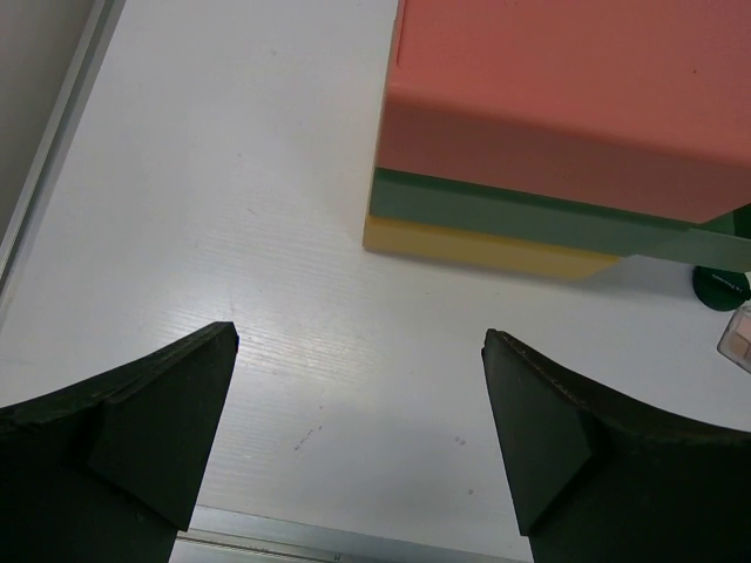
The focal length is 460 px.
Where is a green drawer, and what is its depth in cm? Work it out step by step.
Position in the image: (415, 198)
Endpoints: (372, 191), (669, 239)
Span in the image = sqrt((669 - 372)**2 + (239 - 191)**2) = 301 px
Actual span ~ 19.0 cm
Distance = focal length * actual span / span in the image = 460 * 19.0 / 301 = 29.0 cm
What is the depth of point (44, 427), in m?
0.065
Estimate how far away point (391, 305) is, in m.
0.399
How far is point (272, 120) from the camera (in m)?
0.431
